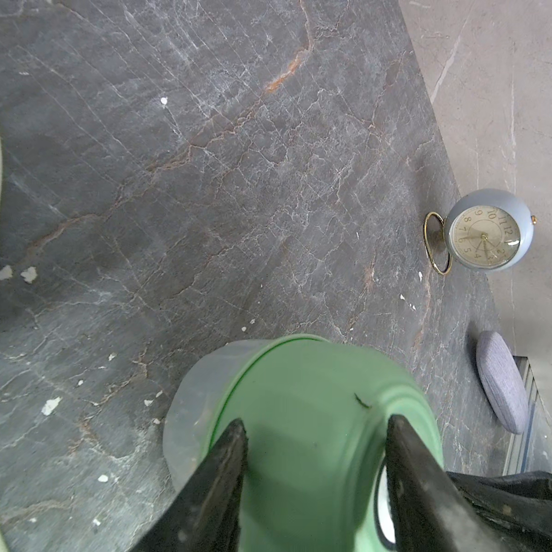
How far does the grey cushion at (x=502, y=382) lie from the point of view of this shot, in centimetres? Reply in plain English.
In camera coordinates, the grey cushion at (x=502, y=382) has a depth of 39.9 centimetres.
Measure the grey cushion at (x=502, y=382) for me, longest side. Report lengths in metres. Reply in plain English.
Measured end to end, the grey cushion at (x=502, y=382) is approximately 0.155 metres.
